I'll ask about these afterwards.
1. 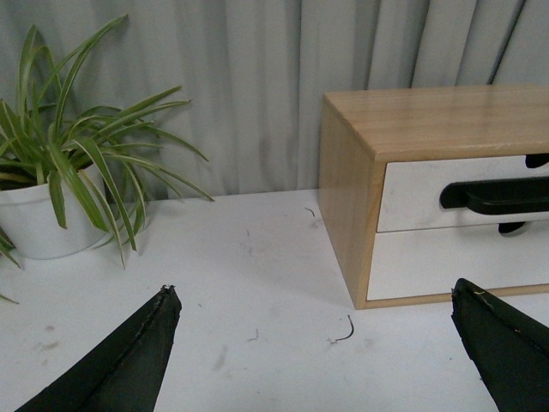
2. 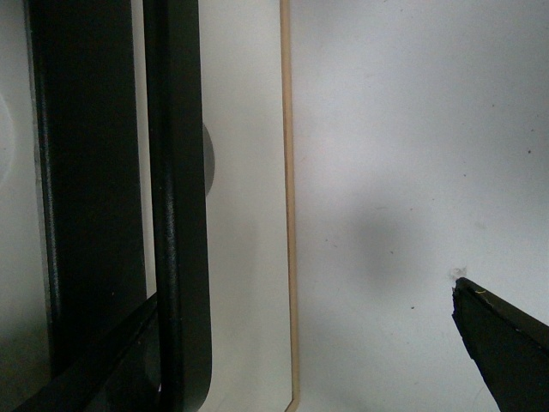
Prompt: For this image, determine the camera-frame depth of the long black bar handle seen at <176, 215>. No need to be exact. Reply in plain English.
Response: It's 3 inches away.

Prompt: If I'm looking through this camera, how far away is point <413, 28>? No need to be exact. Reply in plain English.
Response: 8 inches from the camera.

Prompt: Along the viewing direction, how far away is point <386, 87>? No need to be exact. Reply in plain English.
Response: Roughly 8 inches.

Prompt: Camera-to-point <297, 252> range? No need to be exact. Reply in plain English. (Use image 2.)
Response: The depth is 10 inches.

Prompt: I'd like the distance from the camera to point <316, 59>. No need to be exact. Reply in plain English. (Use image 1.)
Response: Roughly 21 inches.

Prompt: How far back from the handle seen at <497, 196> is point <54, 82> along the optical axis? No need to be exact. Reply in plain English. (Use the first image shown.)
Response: It's 7 inches farther away.

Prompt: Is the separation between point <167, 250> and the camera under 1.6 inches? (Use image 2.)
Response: no

